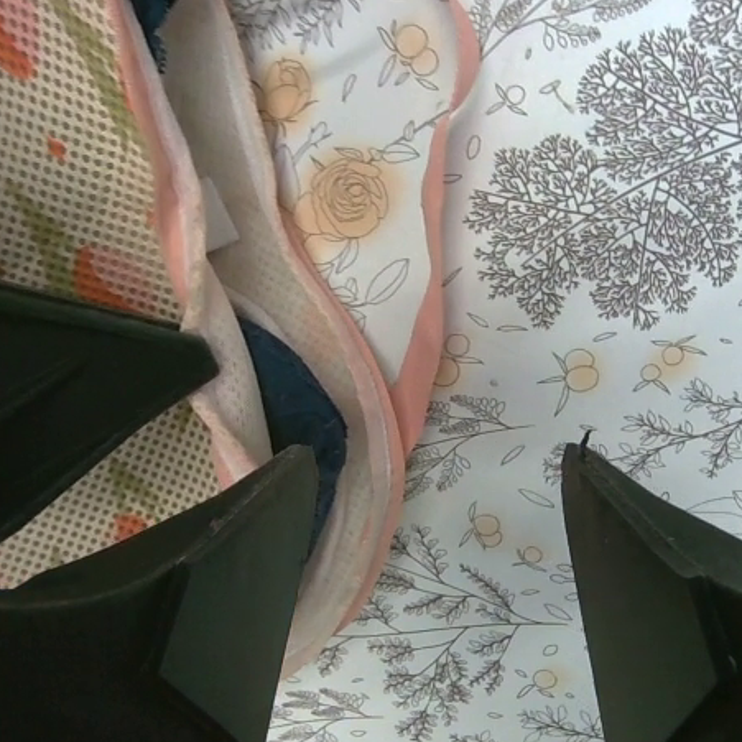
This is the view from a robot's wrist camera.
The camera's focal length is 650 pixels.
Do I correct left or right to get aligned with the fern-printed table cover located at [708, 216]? right
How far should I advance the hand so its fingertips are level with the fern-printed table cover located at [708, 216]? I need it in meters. approximately 0.086 meters
